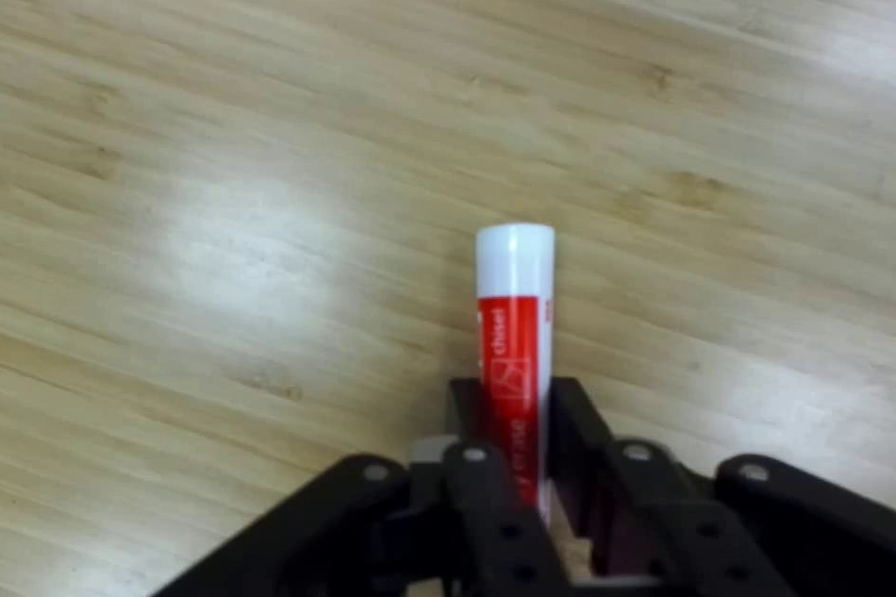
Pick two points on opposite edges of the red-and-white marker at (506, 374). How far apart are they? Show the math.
Physical size ≈ 1.6 cm
Opposite edges: (481, 374), (550, 374)
Size in pixels = 550 - 481 = 69 px
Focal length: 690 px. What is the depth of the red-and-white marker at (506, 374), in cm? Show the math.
Distance = focal length * physical size / size in pixels = 690 * 1.6 / 69 = 16.0 cm
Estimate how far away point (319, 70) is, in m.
0.18
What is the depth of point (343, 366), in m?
0.18
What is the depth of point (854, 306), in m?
0.17
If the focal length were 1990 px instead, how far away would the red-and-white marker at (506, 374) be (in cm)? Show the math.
Distance = focal length * physical size / size in pixels = 1990 * 1.6 / 69 = 46.1 cm
